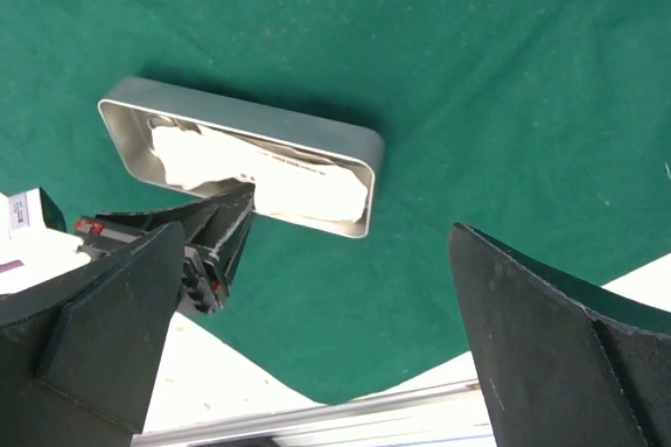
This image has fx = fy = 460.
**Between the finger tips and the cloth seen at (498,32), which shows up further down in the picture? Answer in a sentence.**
The finger tips are further down in the picture.

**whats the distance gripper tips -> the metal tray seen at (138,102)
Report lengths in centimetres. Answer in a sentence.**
Right now, the metal tray seen at (138,102) is 21.5 centimetres from the gripper tips.

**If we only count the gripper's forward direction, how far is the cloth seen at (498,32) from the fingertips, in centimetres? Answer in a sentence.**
The approach depth from the fingertips to the cloth seen at (498,32) is about 15.0 centimetres.

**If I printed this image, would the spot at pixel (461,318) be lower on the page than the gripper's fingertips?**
Yes.

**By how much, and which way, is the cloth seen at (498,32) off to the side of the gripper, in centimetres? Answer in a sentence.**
The lateral shift required before the jaws line up with the cloth seen at (498,32) is 10.4 centimetres to the right.

